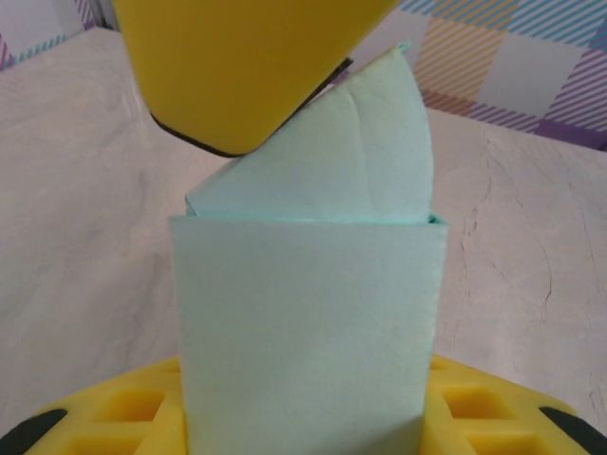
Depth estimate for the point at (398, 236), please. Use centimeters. roughly 5.6 centimeters
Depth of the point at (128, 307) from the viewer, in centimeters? roughly 23.9 centimeters
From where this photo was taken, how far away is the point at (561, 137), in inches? roughly 19.0 inches
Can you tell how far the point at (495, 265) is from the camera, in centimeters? roughly 28.7 centimeters
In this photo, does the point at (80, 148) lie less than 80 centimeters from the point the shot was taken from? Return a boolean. true
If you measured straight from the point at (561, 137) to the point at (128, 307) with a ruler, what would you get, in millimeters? roughly 544 millimeters
